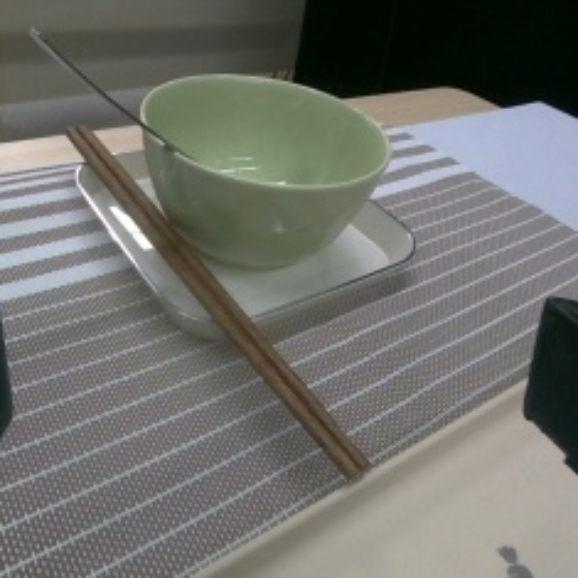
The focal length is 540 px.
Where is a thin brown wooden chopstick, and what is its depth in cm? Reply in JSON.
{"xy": [173, 247], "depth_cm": 24.7}
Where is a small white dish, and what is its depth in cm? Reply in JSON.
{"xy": [372, 249], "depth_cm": 29.8}
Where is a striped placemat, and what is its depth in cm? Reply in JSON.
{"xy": [153, 461], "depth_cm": 18.9}
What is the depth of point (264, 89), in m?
0.297
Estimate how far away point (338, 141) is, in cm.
29.0
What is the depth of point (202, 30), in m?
1.584
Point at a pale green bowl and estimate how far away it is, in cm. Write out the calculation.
Position in the image: (261, 202)
Opposite edges: (147, 156), (373, 189)
Span in pixels = √((373 - 147)² + (189 - 156)²) = 228 px
Physical span ≈ 10.0 cm
Distance = focal length × physical span / span in pixels = 540 × 10.0 / 228 = 23.7 cm
